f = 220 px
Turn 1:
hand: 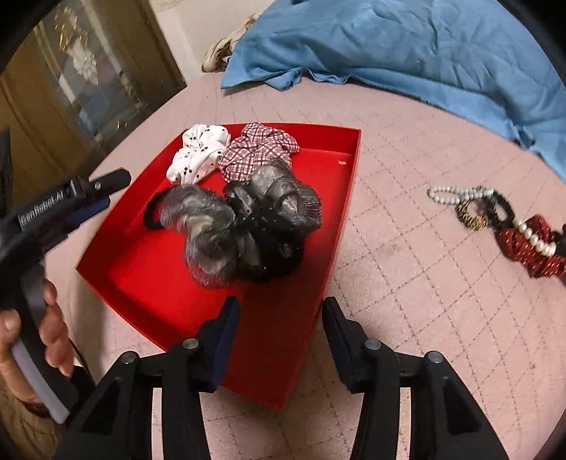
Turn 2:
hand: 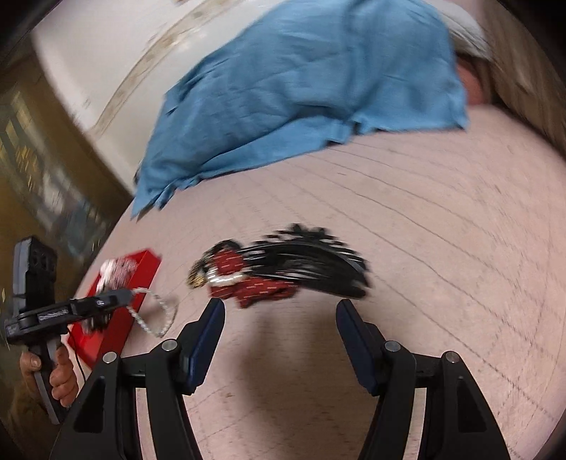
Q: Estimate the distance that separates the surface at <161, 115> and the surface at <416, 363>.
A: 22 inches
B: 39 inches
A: B
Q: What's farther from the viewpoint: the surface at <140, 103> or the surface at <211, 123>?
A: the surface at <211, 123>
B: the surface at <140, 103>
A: B
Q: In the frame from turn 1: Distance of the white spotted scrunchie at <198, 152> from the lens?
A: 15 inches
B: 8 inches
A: B
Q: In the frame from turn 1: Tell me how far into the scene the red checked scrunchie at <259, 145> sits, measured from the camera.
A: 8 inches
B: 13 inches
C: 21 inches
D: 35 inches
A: A
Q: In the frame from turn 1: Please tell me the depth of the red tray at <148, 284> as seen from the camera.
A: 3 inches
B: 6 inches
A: B
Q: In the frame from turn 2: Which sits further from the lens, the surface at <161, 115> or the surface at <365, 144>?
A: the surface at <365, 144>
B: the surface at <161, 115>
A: B
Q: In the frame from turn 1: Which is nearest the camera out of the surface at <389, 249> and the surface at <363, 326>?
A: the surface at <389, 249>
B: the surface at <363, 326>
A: B
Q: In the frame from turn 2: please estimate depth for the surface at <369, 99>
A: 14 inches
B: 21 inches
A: A
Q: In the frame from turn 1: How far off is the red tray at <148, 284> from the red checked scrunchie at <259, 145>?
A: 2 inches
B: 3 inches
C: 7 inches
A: C
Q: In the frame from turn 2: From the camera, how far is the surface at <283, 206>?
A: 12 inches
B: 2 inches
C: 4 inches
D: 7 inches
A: A
